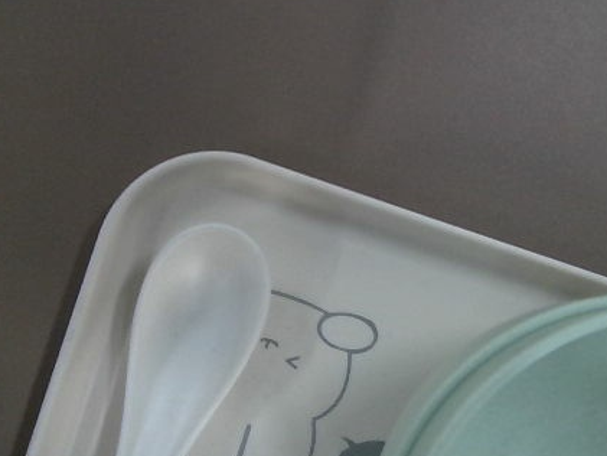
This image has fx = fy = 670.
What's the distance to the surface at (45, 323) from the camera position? 8.1 inches
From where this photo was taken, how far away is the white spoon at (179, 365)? 7.7 inches
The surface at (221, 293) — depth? 7.5 inches
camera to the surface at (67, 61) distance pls 8.1 inches
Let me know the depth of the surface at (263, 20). 8.3 inches
